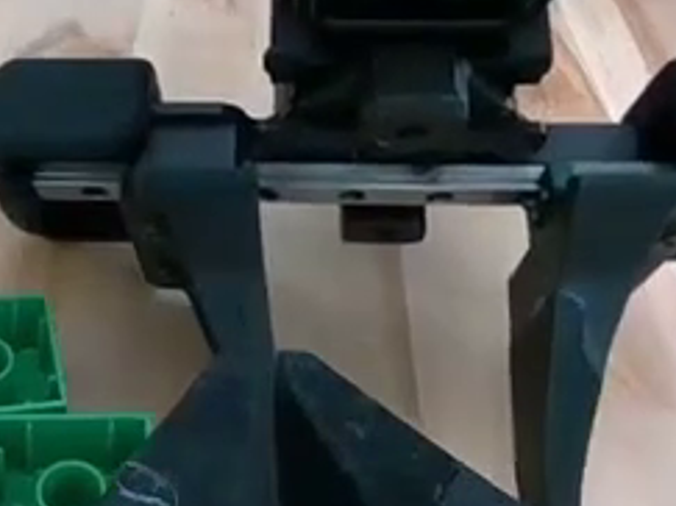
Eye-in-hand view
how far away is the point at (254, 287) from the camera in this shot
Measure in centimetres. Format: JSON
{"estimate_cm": 18.6}
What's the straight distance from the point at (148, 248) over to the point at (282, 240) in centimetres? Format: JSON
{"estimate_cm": 6.4}
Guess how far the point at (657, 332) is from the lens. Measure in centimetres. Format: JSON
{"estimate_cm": 26.8}
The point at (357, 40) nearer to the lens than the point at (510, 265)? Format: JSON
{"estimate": true}
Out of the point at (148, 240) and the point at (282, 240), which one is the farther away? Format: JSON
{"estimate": "point at (282, 240)"}
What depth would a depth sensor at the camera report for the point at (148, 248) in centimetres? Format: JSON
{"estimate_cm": 20.2}
